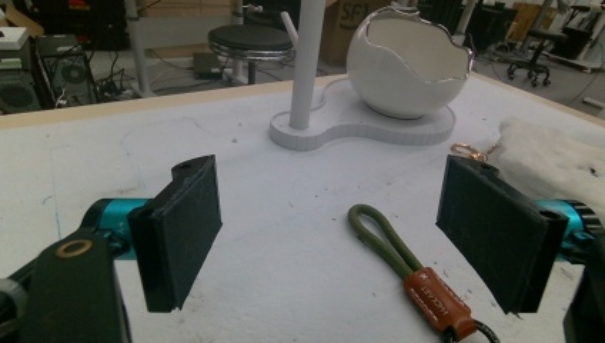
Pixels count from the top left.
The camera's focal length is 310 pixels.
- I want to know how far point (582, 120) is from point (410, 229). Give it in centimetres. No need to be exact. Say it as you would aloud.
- Forty-five centimetres
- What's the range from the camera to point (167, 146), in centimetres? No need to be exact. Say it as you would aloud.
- Twenty-eight centimetres
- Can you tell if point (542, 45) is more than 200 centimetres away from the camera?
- Yes
